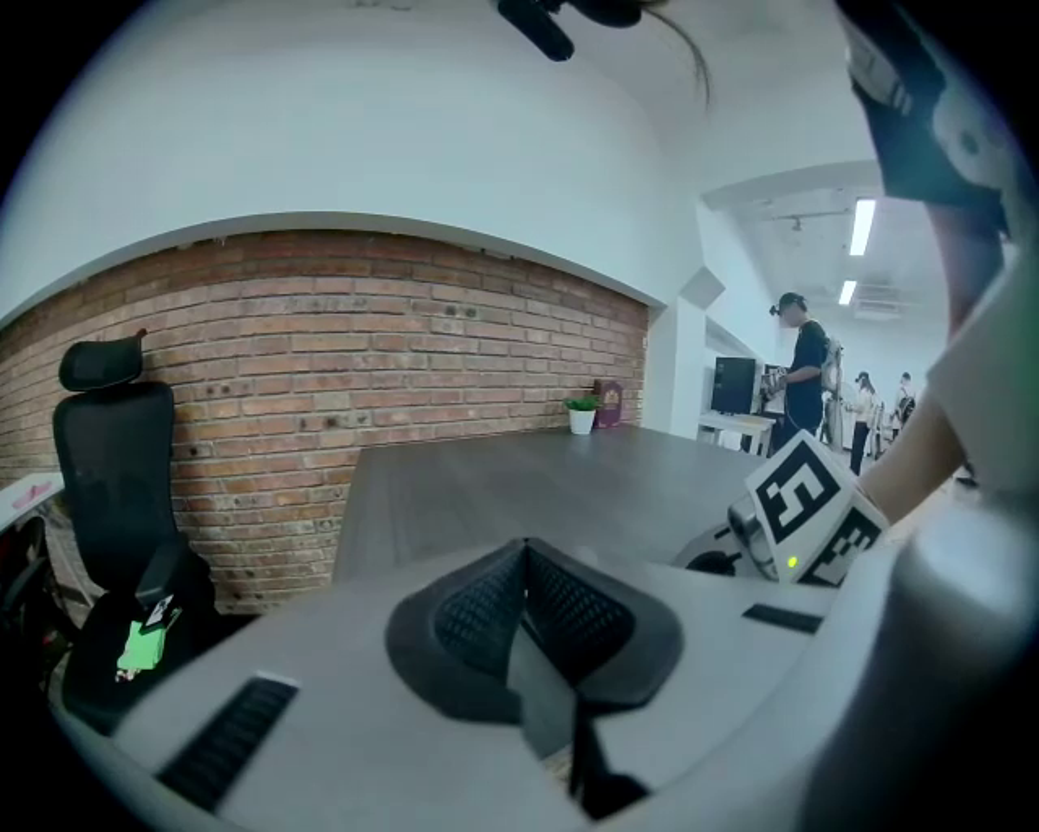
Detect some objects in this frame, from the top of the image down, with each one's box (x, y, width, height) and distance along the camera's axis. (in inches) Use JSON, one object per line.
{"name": "black computer monitor", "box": [711, 358, 47, 56], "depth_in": 61.4}
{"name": "potted green plant", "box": [563, 395, 36, 41], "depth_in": 37.8}

